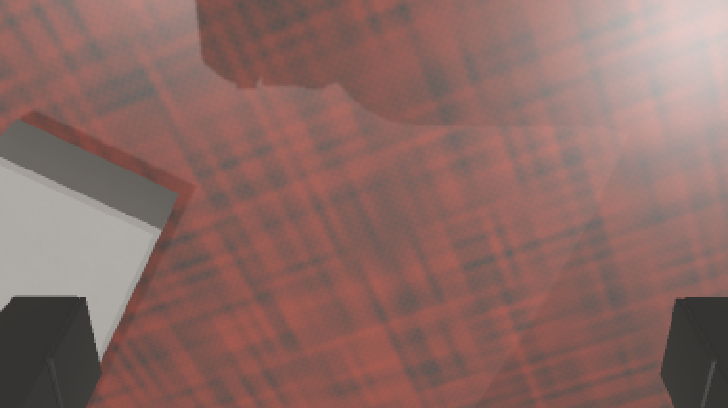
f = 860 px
The TCP must translate sideways to align with the block at (43, 244), by 7.8cm to the left.
The lateral correction needed for the spot at (48, 242) is to the left.
